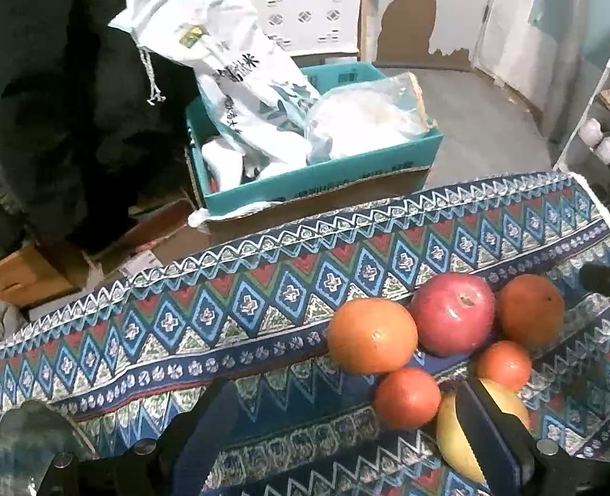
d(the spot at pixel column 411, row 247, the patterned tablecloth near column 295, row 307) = 11.9 cm
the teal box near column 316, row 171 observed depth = 39.3 cm
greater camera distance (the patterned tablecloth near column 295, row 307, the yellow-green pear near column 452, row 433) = the patterned tablecloth
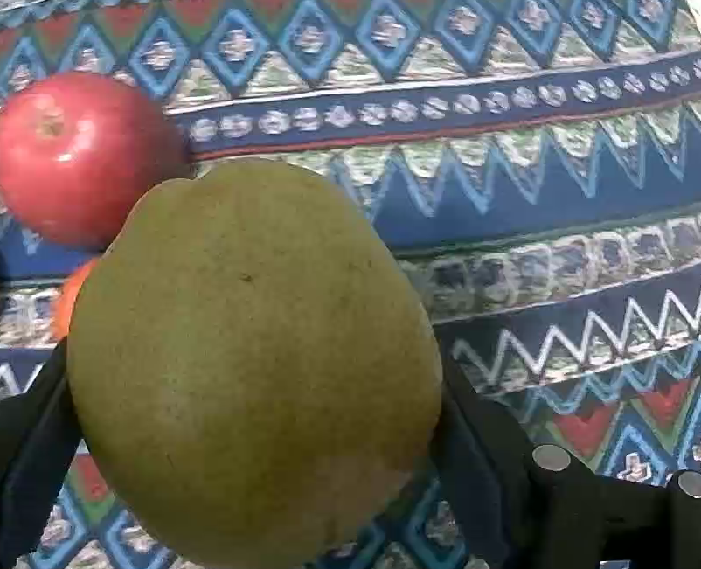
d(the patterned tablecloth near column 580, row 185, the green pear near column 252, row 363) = 18.4 cm
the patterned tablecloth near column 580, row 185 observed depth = 21.1 cm
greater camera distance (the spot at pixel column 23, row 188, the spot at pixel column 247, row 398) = the spot at pixel column 23, row 188
